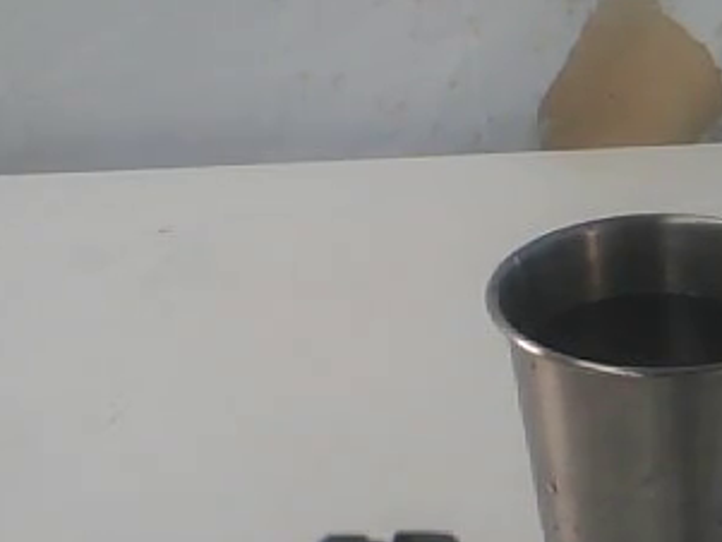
please estimate depth for the steel tumbler at pixel (658, 459)
Use cm. Tell me briefly.
29.2 cm, roughly.
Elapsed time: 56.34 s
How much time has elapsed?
The elapsed time is 56.34 seconds.
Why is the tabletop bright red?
It isn't red; it's white.
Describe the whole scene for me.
A shiny metal cup with dark-looking contents stands on the right side of a plain white surface, cut off by the edge of the photo. Behind the surface is a pale wall with a brown patch at the upper right. Two dark tips, probably part of the gripper, show at the bottom edge.
Report the depth value at pixel (576, 495). Use cm. Tell me briefly.
It's 31.3 cm away.
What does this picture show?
It shows a metal cup on a white surface in front of a pale, worn wall.
